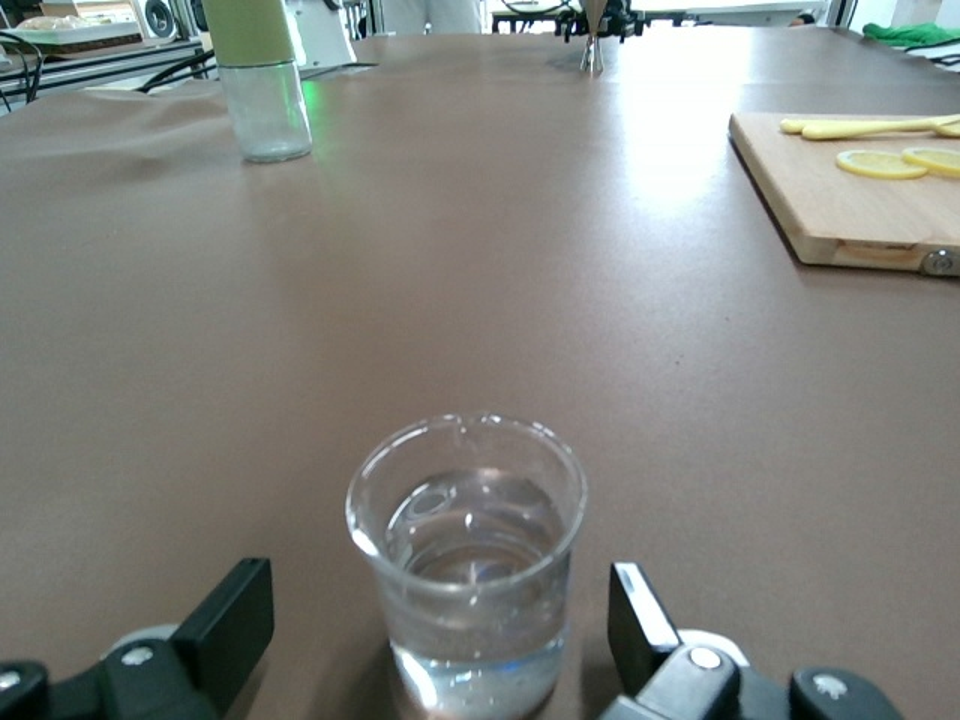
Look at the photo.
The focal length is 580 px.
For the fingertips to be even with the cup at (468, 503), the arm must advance 0.006 metres.
